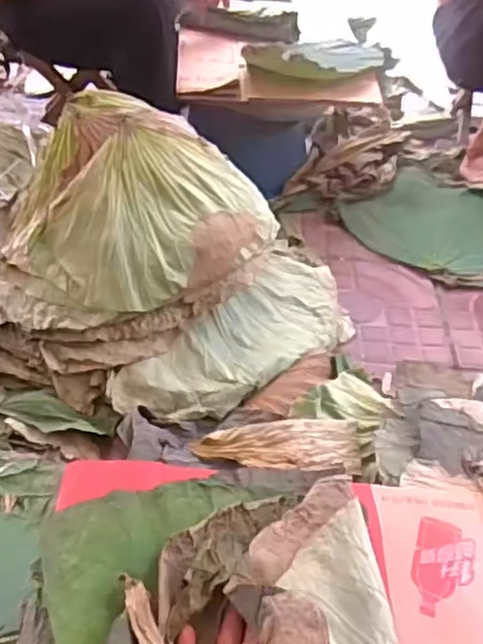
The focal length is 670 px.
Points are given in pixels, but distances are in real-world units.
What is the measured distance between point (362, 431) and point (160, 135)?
0.521m

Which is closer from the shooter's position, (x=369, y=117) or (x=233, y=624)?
(x=233, y=624)

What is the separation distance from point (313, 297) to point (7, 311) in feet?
1.620

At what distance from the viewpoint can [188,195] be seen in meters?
1.002

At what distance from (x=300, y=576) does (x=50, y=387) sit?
59.0 centimetres

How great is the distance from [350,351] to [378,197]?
0.458 metres

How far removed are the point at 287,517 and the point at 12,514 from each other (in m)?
0.428

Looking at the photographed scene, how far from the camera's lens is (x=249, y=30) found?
142.7 cm

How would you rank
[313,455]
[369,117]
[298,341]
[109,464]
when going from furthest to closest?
[369,117], [298,341], [313,455], [109,464]

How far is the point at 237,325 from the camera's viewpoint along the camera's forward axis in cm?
105.6

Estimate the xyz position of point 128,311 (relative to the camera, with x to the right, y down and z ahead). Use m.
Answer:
(-0.163, -0.014, 0.962)

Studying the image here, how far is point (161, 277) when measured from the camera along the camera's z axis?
0.967m

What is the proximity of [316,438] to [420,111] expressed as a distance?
124.5 centimetres

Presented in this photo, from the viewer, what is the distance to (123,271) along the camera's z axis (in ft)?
3.142

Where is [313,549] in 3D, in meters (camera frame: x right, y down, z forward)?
(0.056, 0.179, 0.521)

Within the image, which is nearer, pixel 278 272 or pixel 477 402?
pixel 477 402

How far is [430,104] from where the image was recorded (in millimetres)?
1886

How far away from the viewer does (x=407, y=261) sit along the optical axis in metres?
1.369

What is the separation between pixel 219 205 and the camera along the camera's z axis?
1.013m

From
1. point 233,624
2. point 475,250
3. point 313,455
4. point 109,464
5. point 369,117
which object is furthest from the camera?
point 369,117

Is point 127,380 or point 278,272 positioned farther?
point 278,272

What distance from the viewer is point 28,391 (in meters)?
0.987

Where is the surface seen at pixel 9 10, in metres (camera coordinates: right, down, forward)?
(-0.473, -0.630, 1.405)
